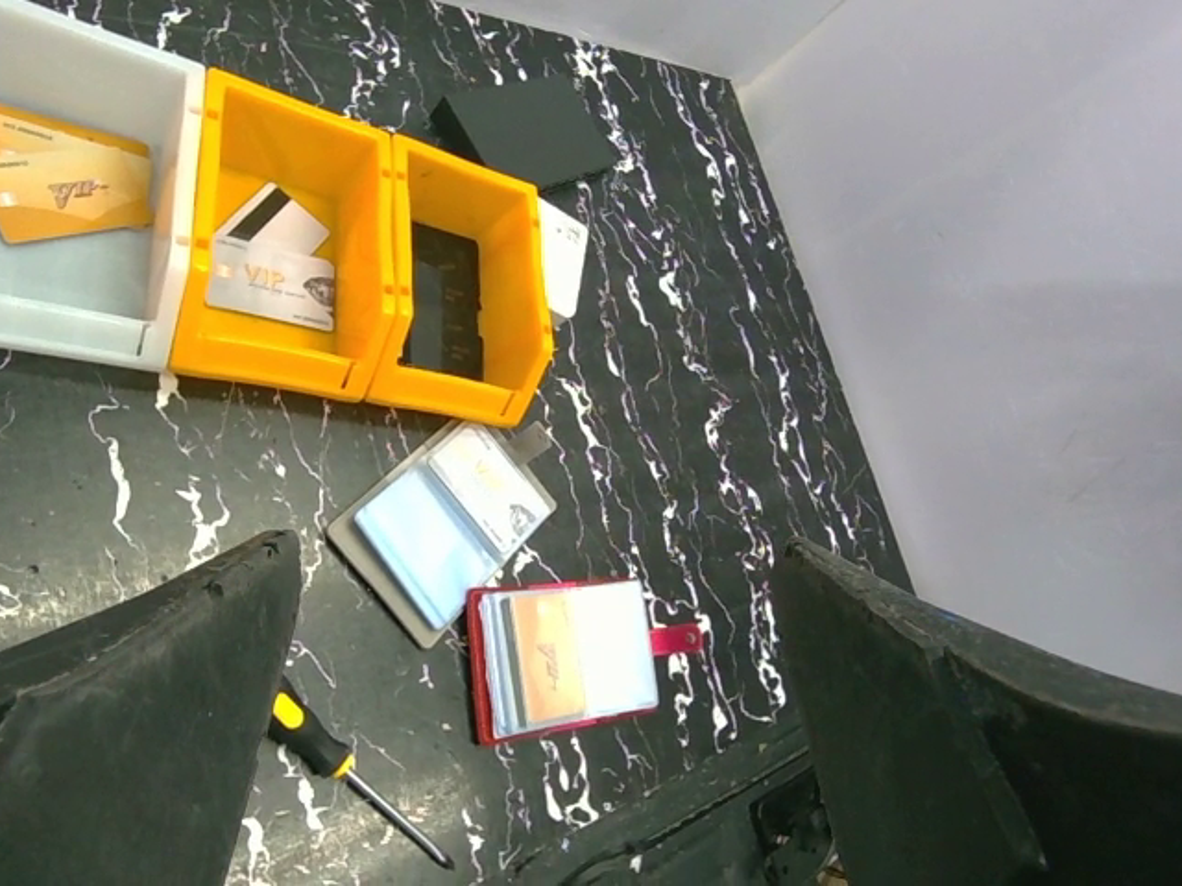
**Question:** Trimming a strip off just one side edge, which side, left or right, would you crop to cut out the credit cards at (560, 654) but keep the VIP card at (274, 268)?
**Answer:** right

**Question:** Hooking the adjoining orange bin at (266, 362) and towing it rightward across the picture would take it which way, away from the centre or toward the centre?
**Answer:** toward the centre

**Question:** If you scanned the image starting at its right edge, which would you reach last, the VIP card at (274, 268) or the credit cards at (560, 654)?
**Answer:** the VIP card

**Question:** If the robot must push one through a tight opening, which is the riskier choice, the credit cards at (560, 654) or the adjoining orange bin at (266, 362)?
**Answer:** the adjoining orange bin

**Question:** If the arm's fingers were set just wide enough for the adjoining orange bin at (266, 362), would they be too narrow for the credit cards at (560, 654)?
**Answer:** no

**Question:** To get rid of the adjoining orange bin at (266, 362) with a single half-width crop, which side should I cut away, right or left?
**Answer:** left

